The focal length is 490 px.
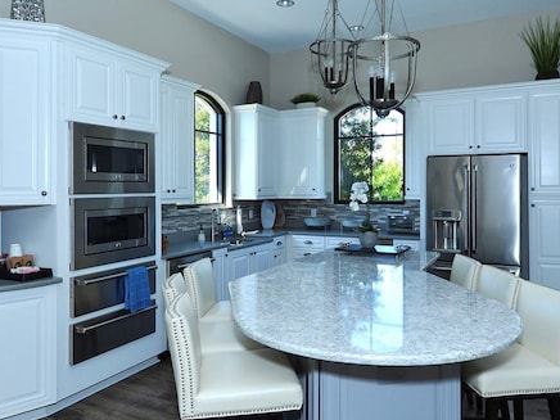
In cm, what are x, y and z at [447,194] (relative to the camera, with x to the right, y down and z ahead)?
(161, -15, 467)

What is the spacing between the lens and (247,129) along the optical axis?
577 cm

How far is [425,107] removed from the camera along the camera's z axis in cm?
491

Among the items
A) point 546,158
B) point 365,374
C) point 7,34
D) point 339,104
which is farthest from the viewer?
point 339,104

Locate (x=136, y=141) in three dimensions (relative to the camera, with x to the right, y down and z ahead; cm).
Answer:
(-104, -50, 368)

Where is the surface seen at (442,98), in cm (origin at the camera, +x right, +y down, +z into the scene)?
(160, -110, 481)

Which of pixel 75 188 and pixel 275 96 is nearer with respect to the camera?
pixel 75 188

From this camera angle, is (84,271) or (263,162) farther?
(263,162)

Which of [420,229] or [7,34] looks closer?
[7,34]

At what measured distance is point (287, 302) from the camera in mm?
2085

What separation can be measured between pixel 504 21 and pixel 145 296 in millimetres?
4521

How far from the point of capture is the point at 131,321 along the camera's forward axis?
3.64 m

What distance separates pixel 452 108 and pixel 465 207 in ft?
3.24

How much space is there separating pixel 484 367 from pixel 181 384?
47.5 inches

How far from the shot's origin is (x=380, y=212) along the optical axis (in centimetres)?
592

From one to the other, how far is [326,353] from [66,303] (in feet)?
7.45

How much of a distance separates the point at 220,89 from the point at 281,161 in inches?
45.7

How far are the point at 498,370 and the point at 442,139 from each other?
326 cm

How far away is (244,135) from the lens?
5784 mm

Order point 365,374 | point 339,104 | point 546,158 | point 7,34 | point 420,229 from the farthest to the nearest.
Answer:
point 339,104 > point 420,229 > point 546,158 > point 7,34 > point 365,374

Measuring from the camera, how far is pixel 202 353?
2.23 meters

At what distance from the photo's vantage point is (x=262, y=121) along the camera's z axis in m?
5.83

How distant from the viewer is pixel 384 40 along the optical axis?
2.32 metres
